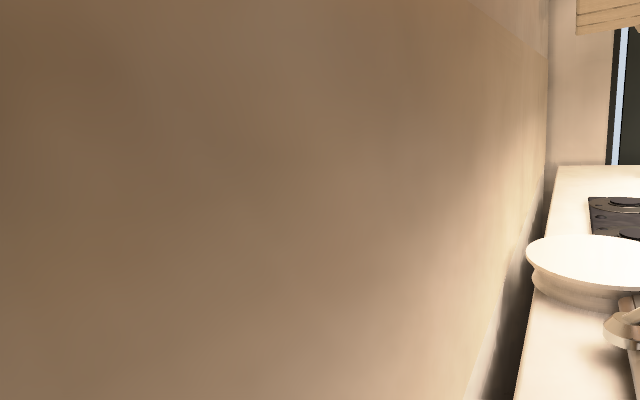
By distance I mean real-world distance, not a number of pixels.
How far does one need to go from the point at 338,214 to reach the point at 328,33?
11.6cm

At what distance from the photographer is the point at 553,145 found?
7.380 feet

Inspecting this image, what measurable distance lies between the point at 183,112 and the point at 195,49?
27mm

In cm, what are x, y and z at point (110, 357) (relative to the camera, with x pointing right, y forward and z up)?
(-7.2, 12.8, -5.4)

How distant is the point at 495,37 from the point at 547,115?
6.034 feet

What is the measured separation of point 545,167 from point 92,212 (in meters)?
2.64

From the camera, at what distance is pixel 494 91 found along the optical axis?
72.8 cm

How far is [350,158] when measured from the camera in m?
0.26

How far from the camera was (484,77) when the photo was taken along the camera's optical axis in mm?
641

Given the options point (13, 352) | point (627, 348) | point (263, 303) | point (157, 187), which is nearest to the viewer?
point (13, 352)

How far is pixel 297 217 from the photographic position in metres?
0.21

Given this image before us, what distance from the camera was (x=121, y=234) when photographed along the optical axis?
0.424 ft

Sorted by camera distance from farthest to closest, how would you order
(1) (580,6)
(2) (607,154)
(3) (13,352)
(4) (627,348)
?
(2) (607,154) > (1) (580,6) > (4) (627,348) > (3) (13,352)

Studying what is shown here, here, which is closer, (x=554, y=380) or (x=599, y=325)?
(x=554, y=380)

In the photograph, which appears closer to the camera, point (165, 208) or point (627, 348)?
point (165, 208)

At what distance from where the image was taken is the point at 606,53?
200.7cm

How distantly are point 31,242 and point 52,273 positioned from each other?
0.037 feet

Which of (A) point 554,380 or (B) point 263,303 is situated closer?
(B) point 263,303

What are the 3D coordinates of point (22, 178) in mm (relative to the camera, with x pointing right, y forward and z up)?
(-84, 105, 6)

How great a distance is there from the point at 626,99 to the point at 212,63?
8.681 feet

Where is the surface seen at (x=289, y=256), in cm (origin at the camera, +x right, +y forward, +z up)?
(-1.7, 20.8, -3.2)

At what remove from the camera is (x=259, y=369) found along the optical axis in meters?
0.19

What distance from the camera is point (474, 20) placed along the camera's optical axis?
1.844ft
